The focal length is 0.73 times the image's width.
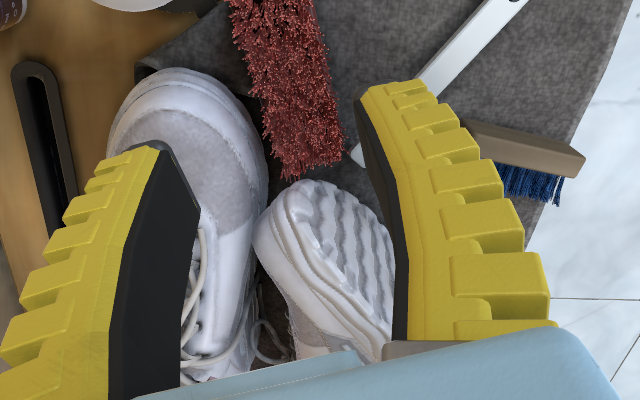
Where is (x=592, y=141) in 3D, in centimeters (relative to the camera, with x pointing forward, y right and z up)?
(64.4, 37.2, 8.0)

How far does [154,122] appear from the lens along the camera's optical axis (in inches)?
9.51

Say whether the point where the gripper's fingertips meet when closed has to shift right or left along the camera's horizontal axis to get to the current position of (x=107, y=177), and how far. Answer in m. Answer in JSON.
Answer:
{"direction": "left", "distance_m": 0.041}

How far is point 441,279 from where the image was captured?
72 millimetres

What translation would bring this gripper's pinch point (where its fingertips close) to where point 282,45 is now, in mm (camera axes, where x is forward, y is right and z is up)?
(104, -5, 69)

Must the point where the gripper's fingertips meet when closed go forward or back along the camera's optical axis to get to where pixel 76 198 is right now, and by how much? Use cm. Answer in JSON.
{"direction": "back", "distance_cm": 2.3}

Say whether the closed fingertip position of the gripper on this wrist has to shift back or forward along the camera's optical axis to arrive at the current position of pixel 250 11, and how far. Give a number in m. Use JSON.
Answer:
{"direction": "forward", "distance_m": 0.110}

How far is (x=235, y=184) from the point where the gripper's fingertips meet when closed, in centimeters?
13.5

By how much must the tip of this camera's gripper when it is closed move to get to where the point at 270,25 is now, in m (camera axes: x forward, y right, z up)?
(0.100, -0.011, 0.077)

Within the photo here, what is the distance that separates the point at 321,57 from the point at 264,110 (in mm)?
53

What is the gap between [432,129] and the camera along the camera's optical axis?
107mm

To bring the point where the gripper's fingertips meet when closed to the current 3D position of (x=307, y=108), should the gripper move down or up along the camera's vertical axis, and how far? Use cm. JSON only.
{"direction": "up", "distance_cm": 4.0}

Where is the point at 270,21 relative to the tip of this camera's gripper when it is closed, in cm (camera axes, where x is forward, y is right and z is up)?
(10.3, -1.1, 8.0)

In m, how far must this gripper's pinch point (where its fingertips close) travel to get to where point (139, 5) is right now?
0.091

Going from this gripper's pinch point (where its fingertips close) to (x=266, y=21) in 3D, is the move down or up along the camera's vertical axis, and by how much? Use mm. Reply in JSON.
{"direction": "up", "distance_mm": 81}

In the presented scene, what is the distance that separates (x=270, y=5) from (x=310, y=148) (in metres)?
0.086

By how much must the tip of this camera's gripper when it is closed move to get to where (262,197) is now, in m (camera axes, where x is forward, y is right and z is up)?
(0.170, -0.024, -0.009)

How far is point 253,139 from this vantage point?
28.9cm

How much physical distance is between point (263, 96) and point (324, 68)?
0.043 metres

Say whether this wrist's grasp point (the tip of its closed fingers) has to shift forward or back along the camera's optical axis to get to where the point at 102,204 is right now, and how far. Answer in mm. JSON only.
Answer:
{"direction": "back", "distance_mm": 28}
